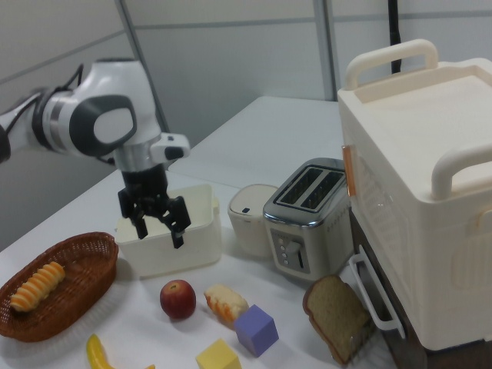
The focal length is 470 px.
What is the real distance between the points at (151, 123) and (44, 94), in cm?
17.0
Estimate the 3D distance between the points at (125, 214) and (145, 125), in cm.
21.4
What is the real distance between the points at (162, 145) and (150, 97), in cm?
8.3
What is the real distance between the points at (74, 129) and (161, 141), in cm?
16.4
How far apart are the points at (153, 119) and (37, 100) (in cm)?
18.1
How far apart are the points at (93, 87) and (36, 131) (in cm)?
11.5
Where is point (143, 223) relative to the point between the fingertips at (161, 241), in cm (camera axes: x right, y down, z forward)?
-3.8, -3.3, 1.5
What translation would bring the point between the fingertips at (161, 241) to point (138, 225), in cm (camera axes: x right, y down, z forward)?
-4.4, -2.9, 0.5
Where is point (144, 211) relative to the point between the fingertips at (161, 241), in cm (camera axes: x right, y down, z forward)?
-2.4, -5.9, -3.3
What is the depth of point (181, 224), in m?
0.835
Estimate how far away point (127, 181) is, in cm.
81.5
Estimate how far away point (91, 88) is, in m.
0.700
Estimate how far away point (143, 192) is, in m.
0.815
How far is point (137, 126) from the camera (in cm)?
76.0
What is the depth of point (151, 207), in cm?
84.1
